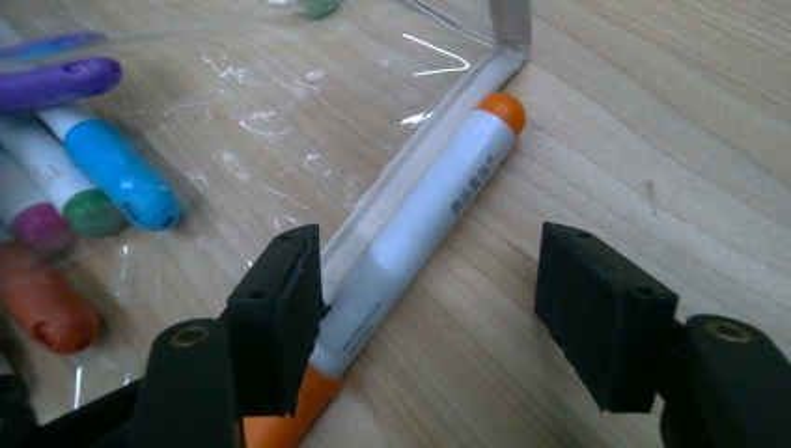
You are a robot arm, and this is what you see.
- When a scanner sweeps this picture from top to bottom, does it reach the orange marker at (413, 234) earlier than the blue marker at (99, 152)?
- no
- If the blue marker at (99, 152) and the orange marker at (413, 234) swapped places, on which side of the blue marker at (99, 152) would the orange marker at (413, 234) then be in the image, left or right?
- left
- If the orange marker at (413, 234) were packed so it is in the same image column as the blue marker at (99, 152), would that mean pushing it left?
- yes
